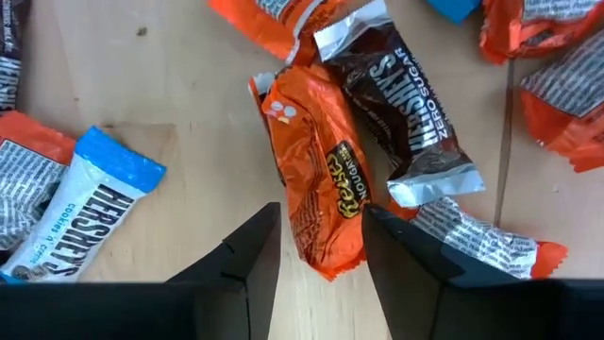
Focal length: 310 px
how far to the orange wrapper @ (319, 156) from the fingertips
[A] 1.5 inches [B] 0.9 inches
B
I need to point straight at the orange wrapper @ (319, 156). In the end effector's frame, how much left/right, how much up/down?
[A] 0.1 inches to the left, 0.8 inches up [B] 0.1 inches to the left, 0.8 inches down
A
